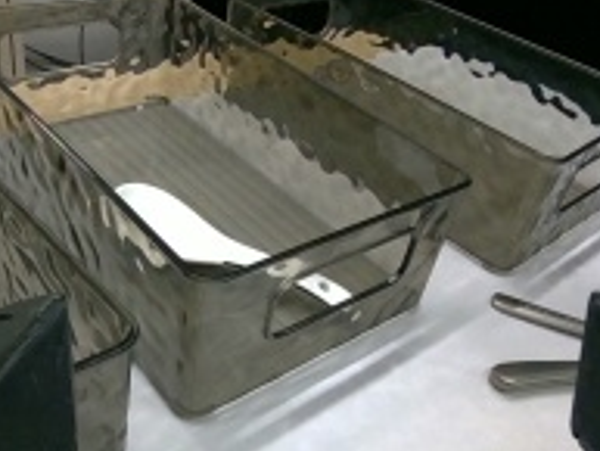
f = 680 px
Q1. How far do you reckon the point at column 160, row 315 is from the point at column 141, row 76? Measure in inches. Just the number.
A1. 11

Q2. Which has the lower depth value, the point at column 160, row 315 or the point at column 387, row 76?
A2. point at column 160, row 315

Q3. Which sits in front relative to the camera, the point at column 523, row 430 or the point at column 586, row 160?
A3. point at column 523, row 430

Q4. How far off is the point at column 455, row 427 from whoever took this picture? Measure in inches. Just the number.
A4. 11

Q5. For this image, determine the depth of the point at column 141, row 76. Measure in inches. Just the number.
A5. 19

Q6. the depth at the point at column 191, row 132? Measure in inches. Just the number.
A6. 18

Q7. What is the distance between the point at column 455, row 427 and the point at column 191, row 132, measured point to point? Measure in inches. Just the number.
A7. 11

